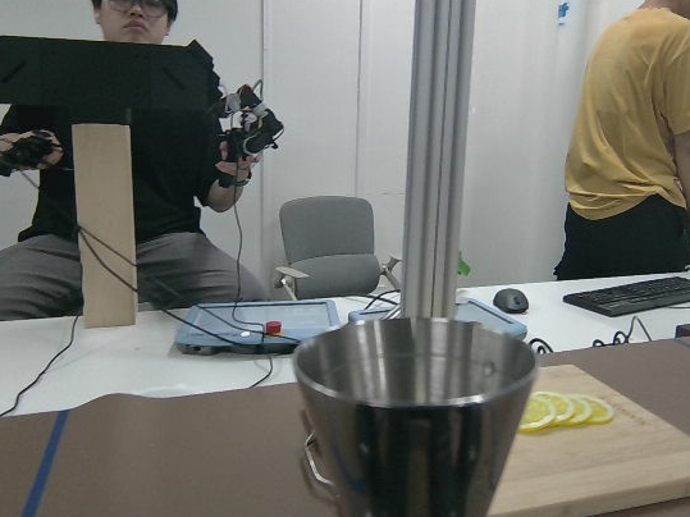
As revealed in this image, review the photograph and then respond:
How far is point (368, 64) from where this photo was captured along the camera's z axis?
259.2 cm

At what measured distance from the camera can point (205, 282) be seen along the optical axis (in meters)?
1.459

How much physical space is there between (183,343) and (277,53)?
5.689ft

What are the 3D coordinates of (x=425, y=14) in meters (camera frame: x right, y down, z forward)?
(0.087, -0.262, 0.634)

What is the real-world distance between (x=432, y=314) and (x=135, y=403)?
341mm

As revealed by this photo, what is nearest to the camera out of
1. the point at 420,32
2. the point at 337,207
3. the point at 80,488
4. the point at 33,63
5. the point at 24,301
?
the point at 80,488

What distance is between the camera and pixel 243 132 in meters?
1.256

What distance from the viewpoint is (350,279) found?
2458 millimetres

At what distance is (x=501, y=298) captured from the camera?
1.363m

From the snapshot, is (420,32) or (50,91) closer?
(420,32)

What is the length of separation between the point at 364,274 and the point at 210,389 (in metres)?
1.604

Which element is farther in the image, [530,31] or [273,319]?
[530,31]

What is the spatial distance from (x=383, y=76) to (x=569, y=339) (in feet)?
5.865

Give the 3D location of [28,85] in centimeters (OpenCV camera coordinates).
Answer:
(-56.9, -31.3, 108.7)

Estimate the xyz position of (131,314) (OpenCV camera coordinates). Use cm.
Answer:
(-42.9, 11.2, 121.6)

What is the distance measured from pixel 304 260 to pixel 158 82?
1.342 meters

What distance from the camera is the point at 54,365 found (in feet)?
3.330

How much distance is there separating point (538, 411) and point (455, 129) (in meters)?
0.314

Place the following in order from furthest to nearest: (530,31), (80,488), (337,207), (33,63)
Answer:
(530,31) > (337,207) > (33,63) > (80,488)

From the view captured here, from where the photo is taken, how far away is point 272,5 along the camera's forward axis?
242.8cm

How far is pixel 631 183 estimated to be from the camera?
5.687 ft

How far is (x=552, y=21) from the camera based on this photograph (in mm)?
2766

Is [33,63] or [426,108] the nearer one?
[426,108]
